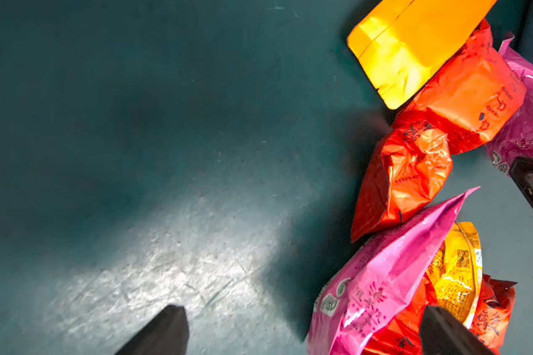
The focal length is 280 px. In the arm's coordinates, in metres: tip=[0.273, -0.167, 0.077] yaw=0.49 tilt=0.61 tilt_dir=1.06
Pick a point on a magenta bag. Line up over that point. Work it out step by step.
Magenta bag: at (532, 134)
Where the gripper would land: (242, 246)
Gap right in the image ≈ 0.213 m
Gap up in the image ≈ 0.054 m
Image right, in the arm's axes = (cos(yaw), sin(yaw)) = (cos(0.49), sin(0.49)) = (0.882, 0.471)
Image up, in the arm's axes = (-sin(yaw), cos(yaw)) = (-0.471, 0.882)
Move = gap right · image right + gap up · image up = 0.213 · (0.882, 0.471) + 0.054 · (-0.471, 0.882) = (0.162, 0.148) m
Goal = tip + move = (0.273, -0.167) + (0.162, 0.148) = (0.435, -0.019) m
Distance to move = √(0.162² + 0.148²) = 0.219 m
Lined up to begin with (within 0.02 m)? 0.219 ≥ 0.02, so no
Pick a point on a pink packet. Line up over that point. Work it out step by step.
Pink packet: at (369, 292)
Where the gripper would land: (242, 246)
Gap right in the image ≈ 0.055 m
Gap up in the image ≈ -0.020 m
Image right, in the arm's axes = (cos(yaw), sin(yaw)) = (cos(0.49), sin(0.49)) = (0.882, 0.471)
Image up, in the arm's axes = (-sin(yaw), cos(yaw)) = (-0.471, 0.882)
Move = gap right · image right + gap up · image up = 0.055 · (0.882, 0.471) + (-0.020) · (-0.471, 0.882) = (0.058, 0.008) m
Goal = tip + move = (0.273, -0.167) + (0.058, 0.008) = (0.331, -0.159) m
Distance to move = √(0.058² + 0.008²) = 0.059 m
Lined up to begin with (within 0.02 m)? 0.059 ≥ 0.02, so no
